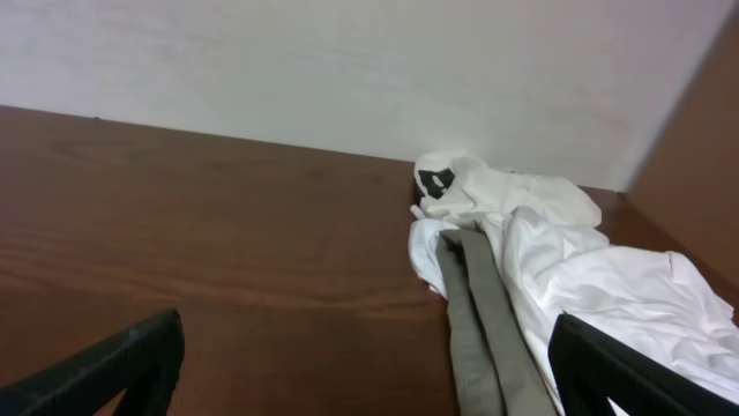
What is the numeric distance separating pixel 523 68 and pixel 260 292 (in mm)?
500

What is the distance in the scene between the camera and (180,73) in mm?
547

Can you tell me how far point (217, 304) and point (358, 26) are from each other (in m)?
0.42

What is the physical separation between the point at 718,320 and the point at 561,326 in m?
0.35

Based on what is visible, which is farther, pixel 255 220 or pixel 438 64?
pixel 438 64

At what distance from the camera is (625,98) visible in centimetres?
60.0

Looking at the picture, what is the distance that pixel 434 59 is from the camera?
55.6cm

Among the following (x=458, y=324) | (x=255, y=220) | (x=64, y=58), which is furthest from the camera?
(x=64, y=58)

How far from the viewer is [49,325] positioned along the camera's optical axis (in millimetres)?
267

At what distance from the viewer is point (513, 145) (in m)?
0.64

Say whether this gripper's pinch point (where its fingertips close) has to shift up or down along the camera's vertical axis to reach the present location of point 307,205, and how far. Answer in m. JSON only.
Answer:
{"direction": "up", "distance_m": 0.036}

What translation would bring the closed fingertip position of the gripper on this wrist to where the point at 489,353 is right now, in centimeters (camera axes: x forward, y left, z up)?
(17.1, -8.8, -7.0)

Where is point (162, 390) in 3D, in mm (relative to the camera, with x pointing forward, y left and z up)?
(85, 46, -42)

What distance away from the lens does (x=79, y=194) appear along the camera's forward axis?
0.40 m

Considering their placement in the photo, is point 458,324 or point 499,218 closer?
point 458,324

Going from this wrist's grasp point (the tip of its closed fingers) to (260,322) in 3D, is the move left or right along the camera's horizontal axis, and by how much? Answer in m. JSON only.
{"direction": "left", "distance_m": 0.085}

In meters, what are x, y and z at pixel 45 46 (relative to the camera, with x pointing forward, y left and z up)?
(0.520, 0.449, 0.223)

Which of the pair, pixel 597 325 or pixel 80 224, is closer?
pixel 597 325

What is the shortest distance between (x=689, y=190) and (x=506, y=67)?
331mm

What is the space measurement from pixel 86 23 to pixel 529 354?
657 mm

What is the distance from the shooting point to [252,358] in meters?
0.27

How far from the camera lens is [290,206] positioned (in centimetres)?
45.5

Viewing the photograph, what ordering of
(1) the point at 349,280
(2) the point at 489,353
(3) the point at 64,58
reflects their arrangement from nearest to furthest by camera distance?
1. (2) the point at 489,353
2. (1) the point at 349,280
3. (3) the point at 64,58

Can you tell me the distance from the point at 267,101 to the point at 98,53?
0.24 meters

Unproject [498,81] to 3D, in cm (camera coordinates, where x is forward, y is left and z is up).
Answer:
(57.7, -20.4, 19.3)

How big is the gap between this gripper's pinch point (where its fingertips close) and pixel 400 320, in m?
0.24

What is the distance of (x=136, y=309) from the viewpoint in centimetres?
29.1
